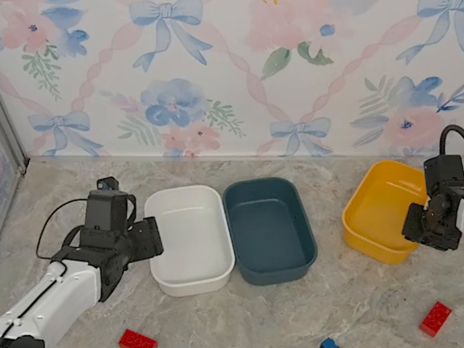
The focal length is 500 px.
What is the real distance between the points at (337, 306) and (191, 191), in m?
0.39
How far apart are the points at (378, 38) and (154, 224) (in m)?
0.60
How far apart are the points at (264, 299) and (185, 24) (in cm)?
56.9
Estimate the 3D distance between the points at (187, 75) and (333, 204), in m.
0.43
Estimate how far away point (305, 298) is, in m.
0.99
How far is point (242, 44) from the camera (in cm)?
103.3
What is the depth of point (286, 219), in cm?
111.6
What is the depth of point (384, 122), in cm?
119.2
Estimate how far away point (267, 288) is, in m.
1.01
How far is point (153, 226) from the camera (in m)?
0.86
